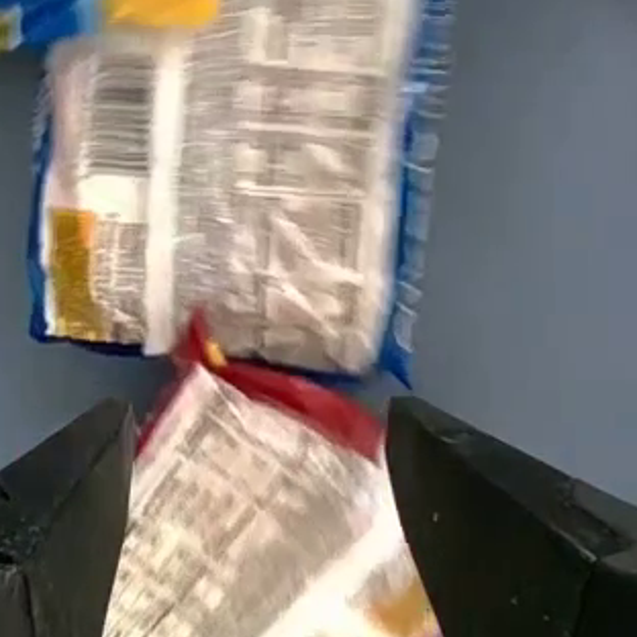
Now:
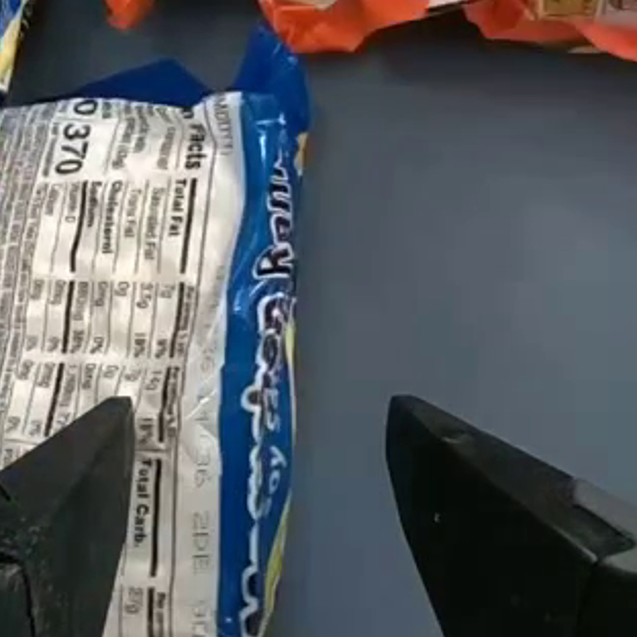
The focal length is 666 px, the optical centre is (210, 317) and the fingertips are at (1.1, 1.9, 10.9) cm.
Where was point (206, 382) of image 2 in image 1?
[388, 151]
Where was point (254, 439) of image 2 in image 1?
[426, 192]
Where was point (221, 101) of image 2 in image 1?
out of view
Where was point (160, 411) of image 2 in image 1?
[354, 169]
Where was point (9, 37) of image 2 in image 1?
out of view
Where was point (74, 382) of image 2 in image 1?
[285, 146]
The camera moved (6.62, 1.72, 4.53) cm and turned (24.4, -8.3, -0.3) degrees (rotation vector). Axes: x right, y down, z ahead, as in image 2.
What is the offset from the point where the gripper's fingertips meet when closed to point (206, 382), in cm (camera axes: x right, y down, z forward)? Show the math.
Same point in image 1: (388, 151)
Lens distortion: small
Without the rotation = (388, 151) rotated by (-24.4, 8.3, 0.3) degrees = (494, 440)
Shift in x = 494 − 206 = 288 px
Pixels from centre = 494 − 210 = 284 px
Depth = (focal length × move right − pixels from centre × move ahead) / shift = (666 × 6.62 − 284 × 4.53) / 288 = (4408.92 − 1286.52) / 288 = 3122.4 / 288 = 10.8 cm
Right of the camera = (x − centre x) × depth / focal length = (206 − 210) × 10.8 / 666 = -0.1 cm
Down from the camera = (y − centre y) × depth / focal length = (382 − 317) × 10.8 / 666 = 1.1 cm
From the fingertips = (right, down, depth) − fingertips = (-0.1, 1.1, 10.8) − (1.1, 1.9, 10.9) = (-1.2, -0.8, -0.1) cm
Between the fingers? yes
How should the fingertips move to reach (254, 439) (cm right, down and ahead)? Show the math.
Same point in image 1: (426, 192)
Lens distortion: small
Without the rotation = (426, 192) rotated by (-24.4, 8.3, 0.3) degrees = (543, 483)
Shift in x = 543 − 254 = 289 px
Pixels from centre = 543 − 210 = 333 px
Depth = (focal length × move right − pixels from centre × move ahead) / shift = (666 × 6.62 − 333 × 4.53) / 289 = (4408.92 − 1508.49) / 289 = 2900.43 / 289 = 10.0 cm
Right of the camera = (x − centre x) × depth / focal length = (254 − 210) × 10.0 / 666 = 0.7 cm
Down from the camera = (y − centre y) × depth / focal length = (439 − 317) × 10.0 / 666 = 1.8 cm
From the fingertips = (right, down, depth) − fingertips = (0.7, 1.8, 10.0) − (1.1, 1.9, 10.9) = (-0.4, -0.1, -0.9) cm
Between the fingers? yes
